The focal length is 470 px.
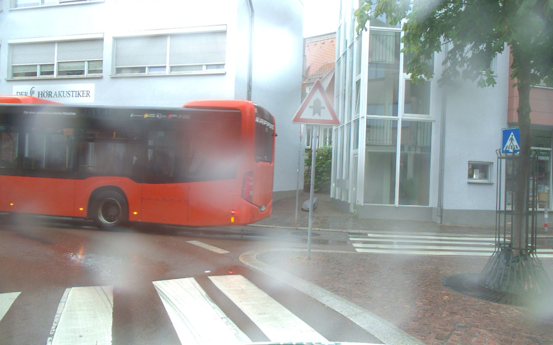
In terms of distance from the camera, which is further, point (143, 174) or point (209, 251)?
point (143, 174)

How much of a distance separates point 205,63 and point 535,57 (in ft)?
39.1

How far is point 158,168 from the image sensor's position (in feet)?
34.8

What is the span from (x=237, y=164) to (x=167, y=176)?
10.6ft

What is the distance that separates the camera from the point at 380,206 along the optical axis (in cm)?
1625

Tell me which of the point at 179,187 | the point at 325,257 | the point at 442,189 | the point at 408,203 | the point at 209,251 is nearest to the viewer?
the point at 325,257

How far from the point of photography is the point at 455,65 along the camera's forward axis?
7.41 meters

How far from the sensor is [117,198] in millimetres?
10861

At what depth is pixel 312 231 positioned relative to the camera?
12.9 meters

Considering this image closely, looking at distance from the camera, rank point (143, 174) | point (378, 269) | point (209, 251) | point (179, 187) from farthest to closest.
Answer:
point (143, 174) > point (179, 187) > point (209, 251) > point (378, 269)

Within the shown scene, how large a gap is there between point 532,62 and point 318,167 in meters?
18.8

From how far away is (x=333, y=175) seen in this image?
832 inches

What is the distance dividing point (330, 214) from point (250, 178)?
293 inches

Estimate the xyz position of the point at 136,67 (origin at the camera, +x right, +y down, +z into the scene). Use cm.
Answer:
(-532, -362, 1719)

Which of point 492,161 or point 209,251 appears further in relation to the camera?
point 492,161

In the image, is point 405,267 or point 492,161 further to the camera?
point 492,161

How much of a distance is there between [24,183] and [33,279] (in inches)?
86.2

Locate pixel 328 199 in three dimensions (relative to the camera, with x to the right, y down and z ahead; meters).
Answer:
(2.31, 1.39, 22.58)

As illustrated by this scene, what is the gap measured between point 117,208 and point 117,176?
72 centimetres

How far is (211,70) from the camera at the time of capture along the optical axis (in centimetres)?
1631

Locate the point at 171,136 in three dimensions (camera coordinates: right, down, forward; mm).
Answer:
(-3049, -892, 12951)

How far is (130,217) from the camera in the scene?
36.0ft

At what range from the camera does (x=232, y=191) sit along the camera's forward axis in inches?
403
